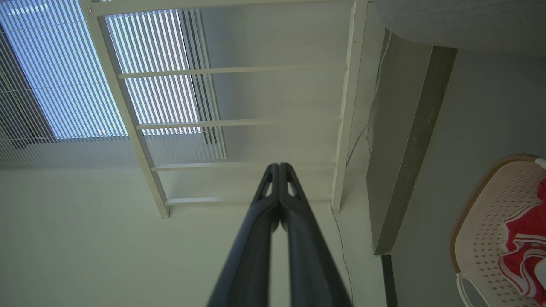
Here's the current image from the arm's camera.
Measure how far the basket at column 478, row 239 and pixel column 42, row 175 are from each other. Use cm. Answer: approx 190.4 centimeters
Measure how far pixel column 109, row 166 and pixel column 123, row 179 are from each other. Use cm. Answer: approx 12.7 centimeters
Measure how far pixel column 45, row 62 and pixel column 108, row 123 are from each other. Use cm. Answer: approx 38.7 centimeters
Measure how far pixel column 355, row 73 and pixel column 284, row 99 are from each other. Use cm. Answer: approx 37.8 centimeters
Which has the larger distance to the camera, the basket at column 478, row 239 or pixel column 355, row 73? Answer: pixel column 355, row 73
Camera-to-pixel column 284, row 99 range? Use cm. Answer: Roughly 101.2 centimeters.
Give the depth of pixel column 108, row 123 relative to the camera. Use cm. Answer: That's 113.2 centimeters.
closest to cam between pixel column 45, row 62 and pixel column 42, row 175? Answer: Pixel column 45, row 62 is closer to the camera.
